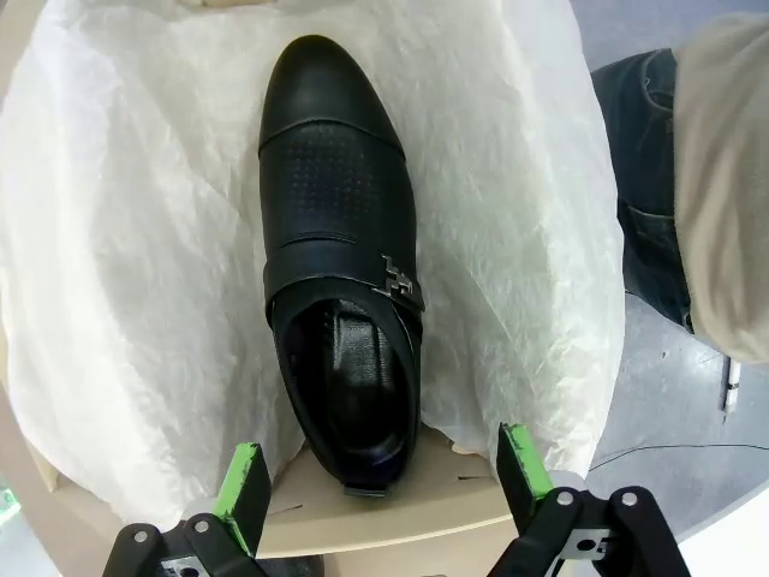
Q1. how far away is the boxed shoe from the camera in this shot
In inches, please. Leave out the unit.
A1. 8.0

Q2. Determine the physical width of the boxed shoe. In inches, please. Leave out the unit.
A2. 3.2

